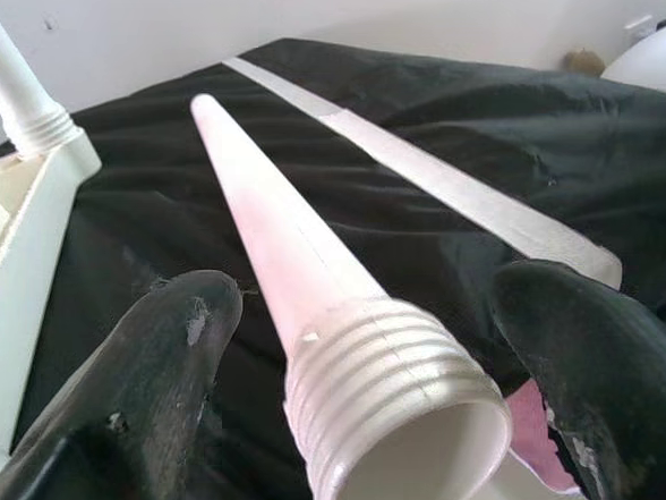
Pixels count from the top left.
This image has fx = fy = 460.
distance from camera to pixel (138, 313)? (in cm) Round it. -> 7
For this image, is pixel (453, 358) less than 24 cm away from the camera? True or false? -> true
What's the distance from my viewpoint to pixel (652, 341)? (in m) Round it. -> 0.06
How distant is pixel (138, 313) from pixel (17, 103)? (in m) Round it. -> 0.40
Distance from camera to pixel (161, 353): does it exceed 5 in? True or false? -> false
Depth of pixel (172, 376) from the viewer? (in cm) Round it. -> 7
